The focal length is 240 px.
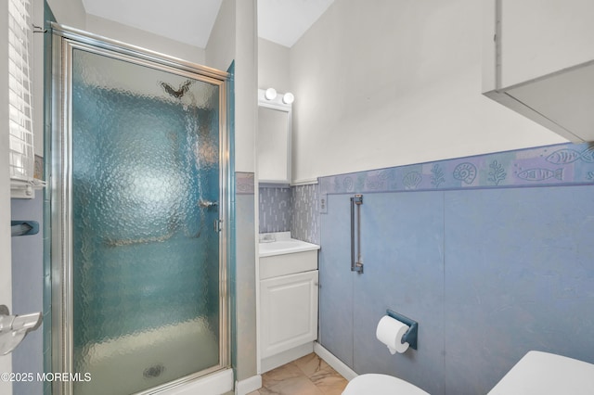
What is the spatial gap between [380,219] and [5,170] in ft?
4.80

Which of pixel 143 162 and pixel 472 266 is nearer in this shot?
pixel 472 266

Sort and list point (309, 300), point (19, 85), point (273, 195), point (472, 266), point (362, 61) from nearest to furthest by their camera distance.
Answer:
1. point (19, 85)
2. point (472, 266)
3. point (362, 61)
4. point (309, 300)
5. point (273, 195)

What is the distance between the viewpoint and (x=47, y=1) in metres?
1.14

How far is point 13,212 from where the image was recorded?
2.77 ft

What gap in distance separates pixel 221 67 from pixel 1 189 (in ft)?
5.59

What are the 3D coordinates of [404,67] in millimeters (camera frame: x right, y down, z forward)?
(585, -712, 1332)

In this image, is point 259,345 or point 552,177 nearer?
point 552,177

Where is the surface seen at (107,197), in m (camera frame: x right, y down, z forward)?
(-1.05, 0.00, 1.35)

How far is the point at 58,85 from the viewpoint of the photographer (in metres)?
1.20

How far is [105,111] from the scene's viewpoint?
1.34m

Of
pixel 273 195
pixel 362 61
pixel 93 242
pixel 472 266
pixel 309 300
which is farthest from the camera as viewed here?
pixel 273 195

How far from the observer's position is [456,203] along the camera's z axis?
3.63 ft

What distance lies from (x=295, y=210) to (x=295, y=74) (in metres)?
1.29

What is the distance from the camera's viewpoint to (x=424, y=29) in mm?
1225

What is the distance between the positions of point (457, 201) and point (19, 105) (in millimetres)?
1709

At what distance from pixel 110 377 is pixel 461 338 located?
184 cm

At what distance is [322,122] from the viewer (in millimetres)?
1999

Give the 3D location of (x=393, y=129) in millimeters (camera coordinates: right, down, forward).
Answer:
(556, -391, 1398)

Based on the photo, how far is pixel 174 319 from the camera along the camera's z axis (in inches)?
60.6

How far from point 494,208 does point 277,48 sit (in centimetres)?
221

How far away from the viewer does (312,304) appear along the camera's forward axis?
6.42ft

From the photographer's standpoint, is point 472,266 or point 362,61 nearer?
point 472,266
